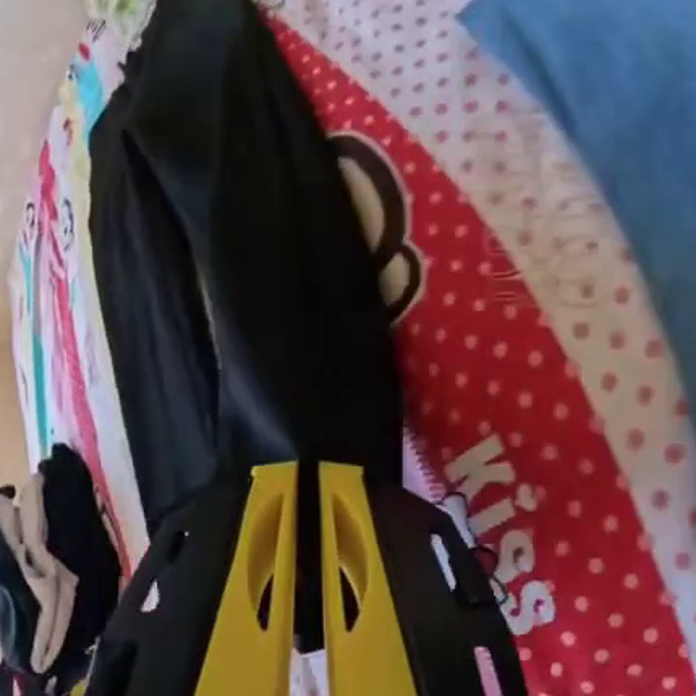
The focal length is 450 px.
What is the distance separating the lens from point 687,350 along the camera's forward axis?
0.510 ft

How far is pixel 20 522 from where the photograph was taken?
1.892 ft

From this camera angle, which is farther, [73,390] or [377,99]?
[73,390]

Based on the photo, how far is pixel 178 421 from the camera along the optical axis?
428 millimetres

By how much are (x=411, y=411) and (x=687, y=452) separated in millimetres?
137

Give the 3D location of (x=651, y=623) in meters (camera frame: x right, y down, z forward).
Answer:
(0.135, 0.105, 0.145)

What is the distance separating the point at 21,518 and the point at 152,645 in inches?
29.66

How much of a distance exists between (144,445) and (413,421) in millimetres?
367

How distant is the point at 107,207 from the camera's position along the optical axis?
556mm

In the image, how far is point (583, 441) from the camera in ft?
0.602

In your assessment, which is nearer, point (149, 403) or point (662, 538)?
point (662, 538)

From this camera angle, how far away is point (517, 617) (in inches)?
7.20

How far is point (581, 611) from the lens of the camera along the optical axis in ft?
0.542

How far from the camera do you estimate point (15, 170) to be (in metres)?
1.099

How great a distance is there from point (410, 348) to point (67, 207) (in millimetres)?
866

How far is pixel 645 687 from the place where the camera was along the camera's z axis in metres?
0.139

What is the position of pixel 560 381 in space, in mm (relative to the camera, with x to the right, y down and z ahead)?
(96, 11, 195)

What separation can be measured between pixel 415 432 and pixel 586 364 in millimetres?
95

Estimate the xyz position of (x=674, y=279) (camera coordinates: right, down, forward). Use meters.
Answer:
(0.129, -0.035, 0.159)

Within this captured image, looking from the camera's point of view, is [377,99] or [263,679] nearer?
[263,679]

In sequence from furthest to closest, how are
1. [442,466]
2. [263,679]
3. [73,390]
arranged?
[73,390] → [442,466] → [263,679]

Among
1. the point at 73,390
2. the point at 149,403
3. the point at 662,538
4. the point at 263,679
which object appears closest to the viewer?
the point at 263,679

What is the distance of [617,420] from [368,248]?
168 millimetres
